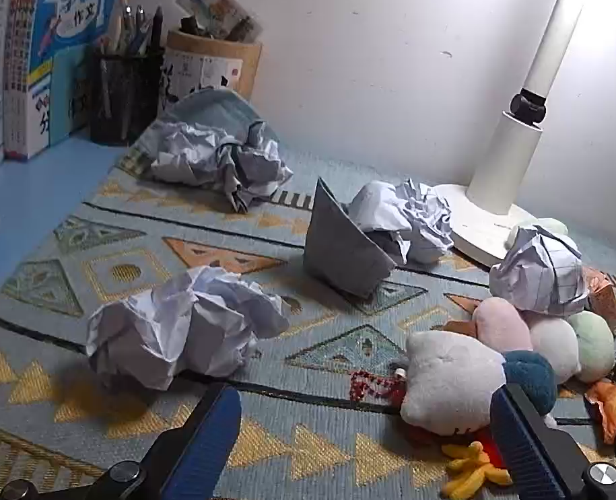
How long would a straight line from the spot at pixel (366, 470) to the spot at pixel (205, 381) be, in cm? A rough figure will do. Leave out the unit. 8
Need depth of the spot at pixel (189, 443) from the camera. In cm, please. A rough figure will do. Leave out the unit. 8
Need the closer of the spot at pixel (366, 470) and the spot at pixel (205, 381) to the camera. spot at pixel (366, 470)
How far does the spot at pixel (203, 334) lie from the point of view of this shot, in cm? A rough figure will do. Leave out the unit. 16
